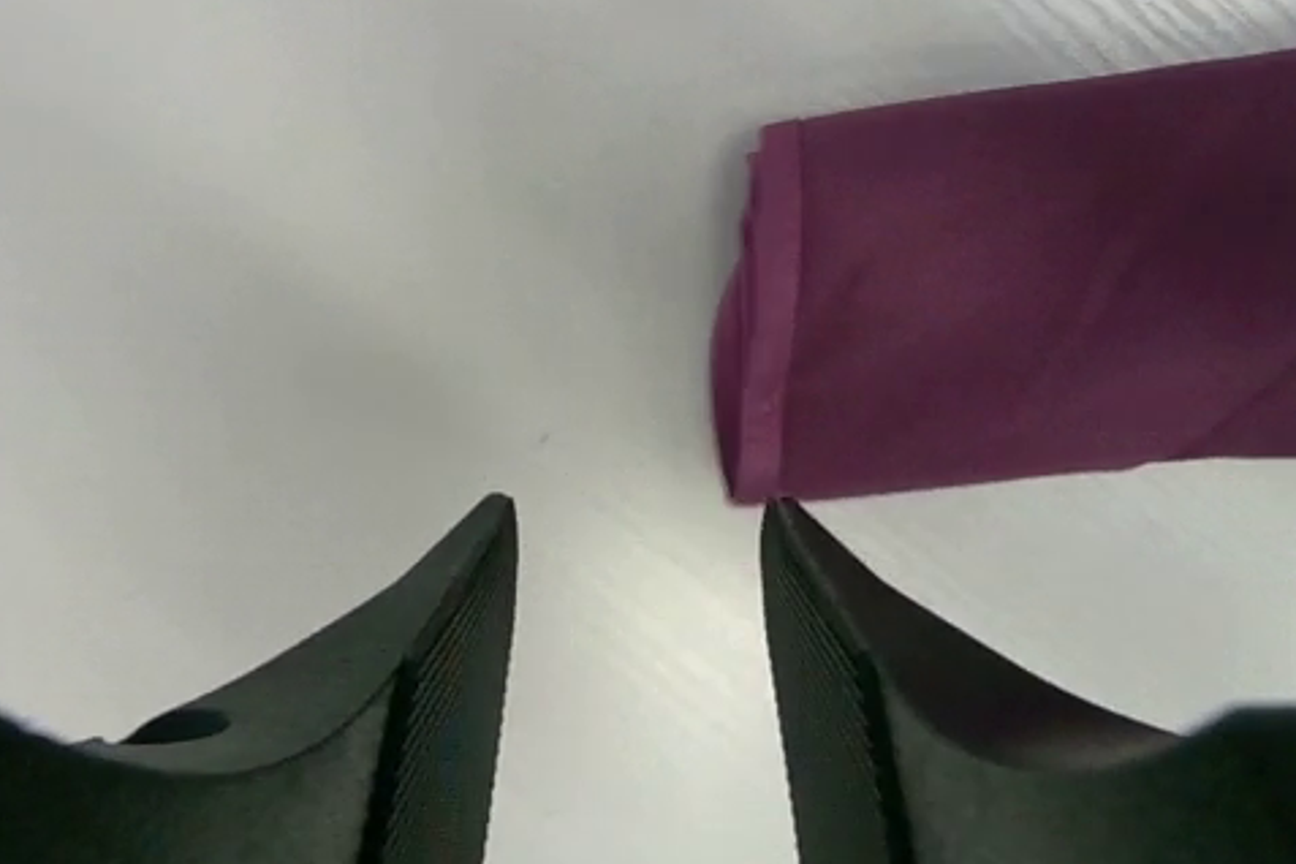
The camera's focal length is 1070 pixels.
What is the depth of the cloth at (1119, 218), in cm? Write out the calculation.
Actual span ≈ 8.1 cm
Edge pixels: (1111, 78), (1135, 466)
Span in the image = √((1135 − 1111)² + (466 − 78)²) = 389 px
Distance from the camera = focal length × actual span / span in the image = 1070 × 8.1 / 389 = 22.3 cm
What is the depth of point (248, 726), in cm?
7.2
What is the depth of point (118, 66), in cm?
23.8
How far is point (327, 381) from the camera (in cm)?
25.1
